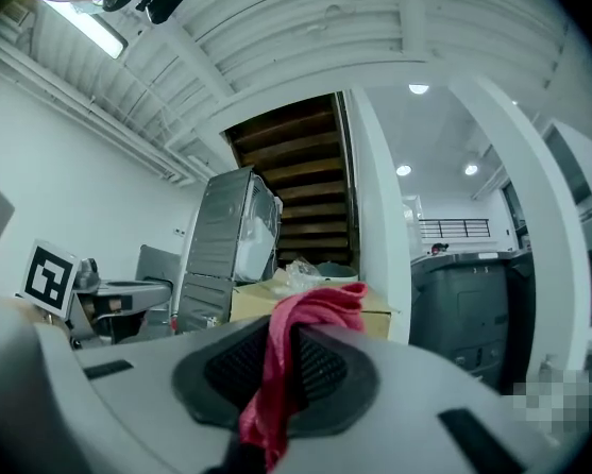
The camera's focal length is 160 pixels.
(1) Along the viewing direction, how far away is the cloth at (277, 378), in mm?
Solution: 84 mm
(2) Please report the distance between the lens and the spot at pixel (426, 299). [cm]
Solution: 65.1 cm
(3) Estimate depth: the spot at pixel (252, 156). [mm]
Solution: 1766 mm
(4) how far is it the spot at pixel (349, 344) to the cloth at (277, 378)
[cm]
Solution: 6.0 cm
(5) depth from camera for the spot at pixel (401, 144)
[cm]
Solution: 184.8 cm
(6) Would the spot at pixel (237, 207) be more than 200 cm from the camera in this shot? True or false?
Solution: false
